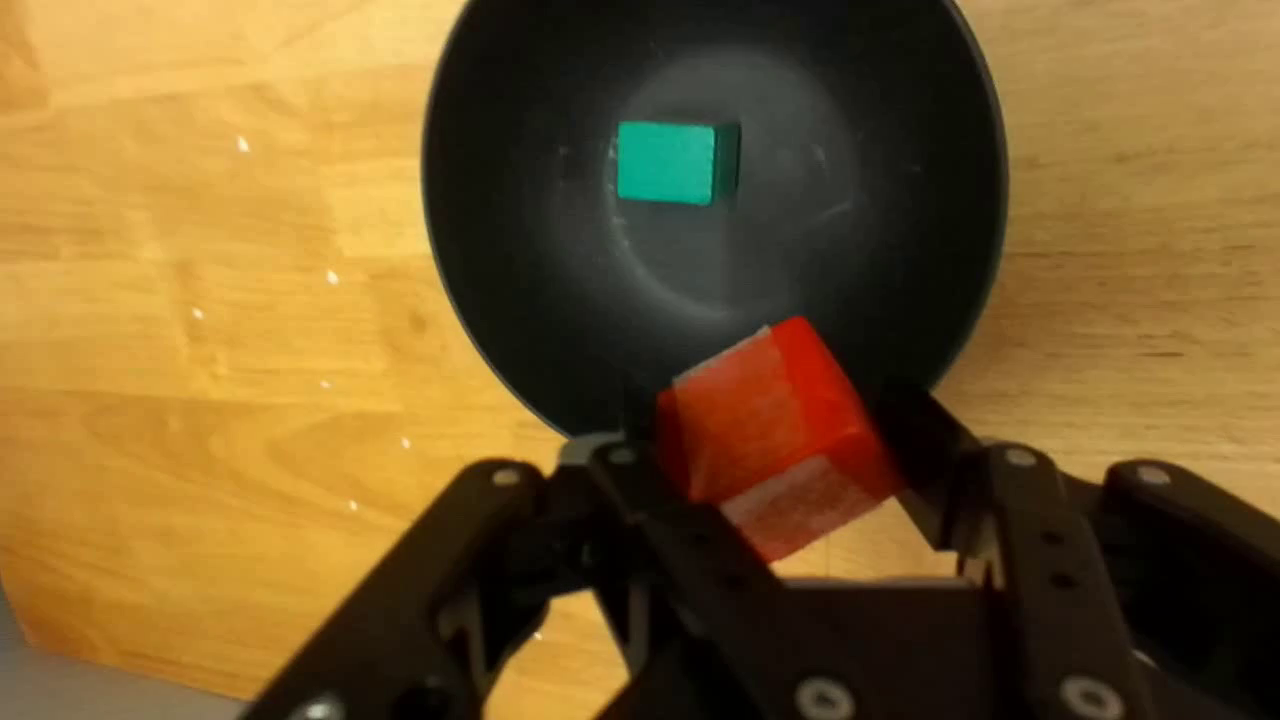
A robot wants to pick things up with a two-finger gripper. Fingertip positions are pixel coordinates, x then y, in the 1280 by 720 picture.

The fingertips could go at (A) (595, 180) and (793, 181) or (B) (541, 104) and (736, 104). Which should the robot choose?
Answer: A

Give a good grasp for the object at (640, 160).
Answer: [[687, 217], [692, 86]]

